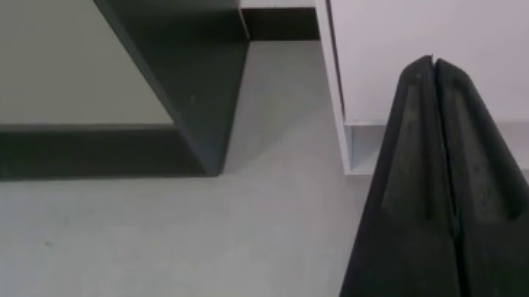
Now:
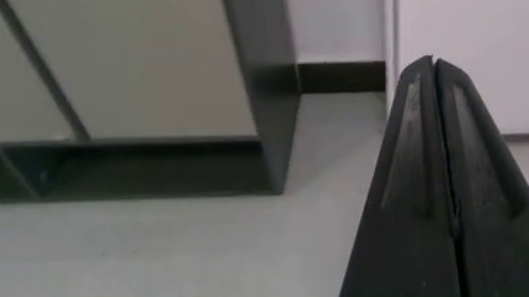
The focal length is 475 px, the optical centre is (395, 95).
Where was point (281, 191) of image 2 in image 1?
[219, 171]
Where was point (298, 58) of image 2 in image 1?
[241, 3]
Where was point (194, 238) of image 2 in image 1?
[117, 228]
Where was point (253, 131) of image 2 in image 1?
[169, 118]
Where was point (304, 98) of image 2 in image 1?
[252, 47]
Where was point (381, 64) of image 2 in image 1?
hidden
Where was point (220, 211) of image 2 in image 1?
[148, 195]
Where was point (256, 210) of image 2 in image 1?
[190, 193]
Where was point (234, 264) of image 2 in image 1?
[162, 261]
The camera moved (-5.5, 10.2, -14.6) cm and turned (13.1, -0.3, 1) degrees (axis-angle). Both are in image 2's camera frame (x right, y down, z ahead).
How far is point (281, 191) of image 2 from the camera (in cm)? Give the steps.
Match in image 1: (219, 171)
Lens distortion: small
With the camera's turn undone = (219, 171) rotated by (-13.1, 0.3, -1) degrees = (213, 292)
Parallax in y = 292 - 191 = 101 px
Pixels from centre = 292 - 95 = 197 px
Depth = (focal length * move down - pixels from centre * move ahead) / parallax = (475 * 10.2 - 197 * (-14.6)) / 101 = (4845 - (-2876.2)) / 101 = 7721.2 / 101 = 76.4 cm
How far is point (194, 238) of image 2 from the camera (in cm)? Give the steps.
Match in image 1: (117, 228)
Lens distortion: small
With the camera's turn undone = (117, 228) rotated by (-13.1, 0.3, -1) degrees = (97, 360)
Parallax in y = 360 - 238 = 122 px
Pixels from centre = 360 - 95 = 265 px
Depth = (focal length * move down - pixels from centre * move ahead) / parallax = (475 * 10.2 - 265 * (-14.6)) / 122 = (4845 - (-3869)) / 122 = 8714 / 122 = 71.4 cm
